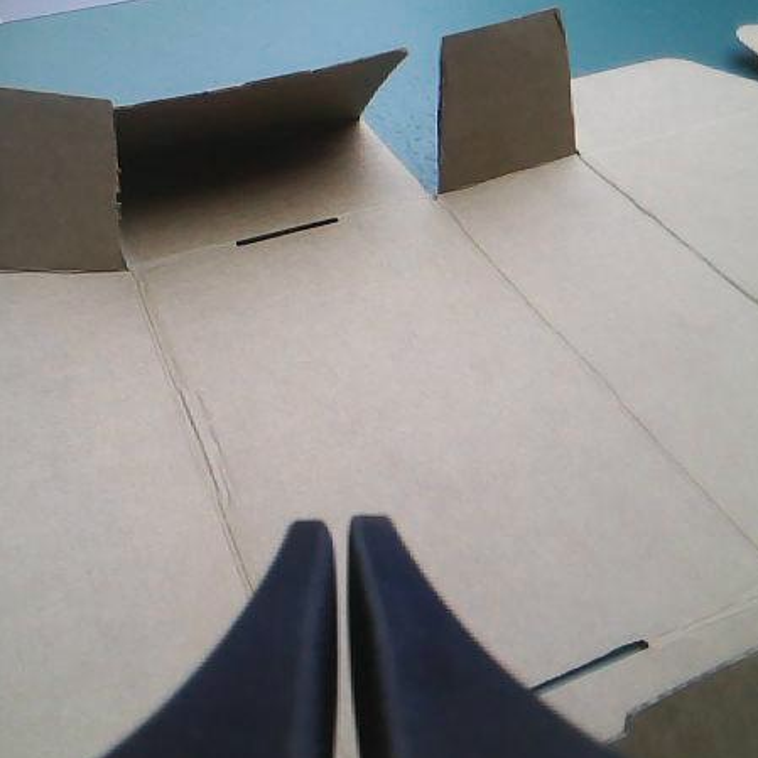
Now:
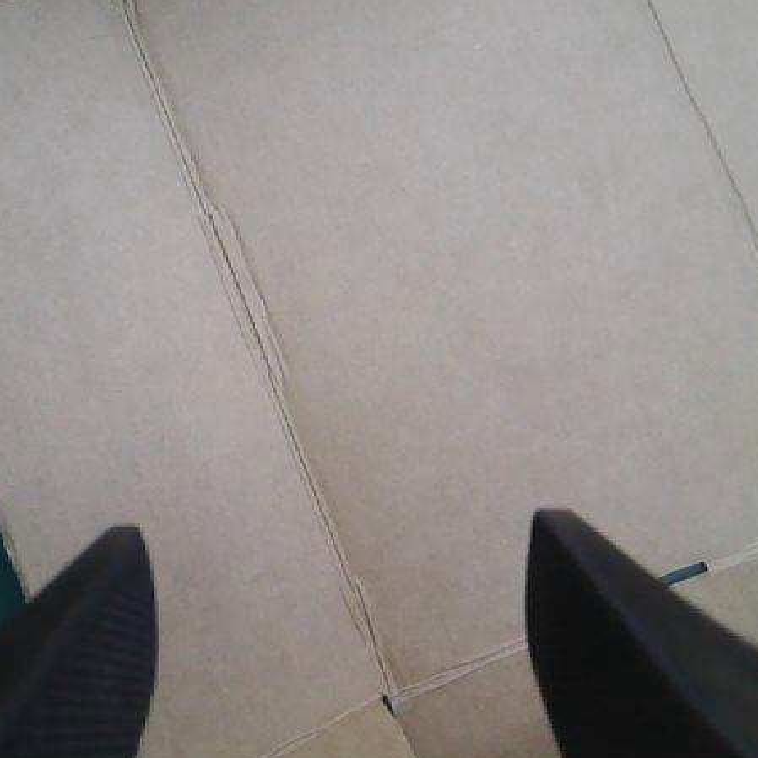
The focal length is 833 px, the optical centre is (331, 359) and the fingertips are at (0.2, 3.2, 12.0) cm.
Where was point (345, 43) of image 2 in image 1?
[293, 300]
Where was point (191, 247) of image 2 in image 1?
[162, 408]
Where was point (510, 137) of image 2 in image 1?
[416, 345]
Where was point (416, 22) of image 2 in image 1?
[343, 290]
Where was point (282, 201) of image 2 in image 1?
[239, 383]
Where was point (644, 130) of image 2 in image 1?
[516, 339]
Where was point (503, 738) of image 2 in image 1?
out of view
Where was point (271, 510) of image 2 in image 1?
[205, 598]
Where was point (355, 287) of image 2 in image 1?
[295, 435]
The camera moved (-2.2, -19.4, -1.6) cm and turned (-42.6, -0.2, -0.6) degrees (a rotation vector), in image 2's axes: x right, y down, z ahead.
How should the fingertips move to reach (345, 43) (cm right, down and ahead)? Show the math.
In image 1: (293, 300)
Lens distortion: small
With the camera's turn undone = (293, 300) rotated by (42.6, 0.2, 0.6) degrees = (285, -524)
Shift in y = -524 - 43 = -567 px
Pixels from centre = -524 - 359 = -883 px
Depth = (focal length * move down - pixels from centre * move ahead) / shift = (833 * (-19.4) - (-883) * (-1.6)) / (-567) = (-16160.2 - 1412.8) / (-567) = -17573 / (-567) = 31.0 cm
Right of the camera = (x - centre x) * depth / focal length = (345 - 331) * 31.0 / 833 = 0.5 cm
Down from the camera = (y - centre y) * depth / focal length = (43 - 359) * 31.0 / 833 = -11.8 cm
Offset = (right, down, depth) - fingertips = (0.5, -11.8, 31.0) - (0.2, 3.2, 12.0) = (0.3, -15.0, 19.0) cm
Is that point where the fingertips would close? no
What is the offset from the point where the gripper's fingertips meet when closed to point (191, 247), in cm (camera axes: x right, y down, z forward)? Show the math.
In image 1: (162, 408)
Lens distortion: small
With the camera's turn undone = (162, 408) rotated by (42.6, 0.2, 0.6) degrees = (120, -324)
Shift in y = -324 - 247 = -571 px
Pixels from centre = -324 - 359 = -683 px
Depth = (focal length * move down - pixels from centre * move ahead) / shift = (833 * (-19.4) - (-683) * (-1.6)) / (-571) = (-16160.2 - 1092.8) / (-571) = -17253 / (-571) = 30.2 cm
Right of the camera = (x - centre x) * depth / focal length = (191 - 331) * 30.2 / 833 = -5.1 cm
Down from the camera = (y - centre y) * depth / focal length = (247 - 359) * 30.2 / 833 = -4.1 cm
Offset = (right, down, depth) - fingertips = (-5.1, -4.1, 30.2) - (0.2, 3.2, 12.0) = (-5.3, -7.3, 18.2) cm
Is that point where the fingertips would close? no
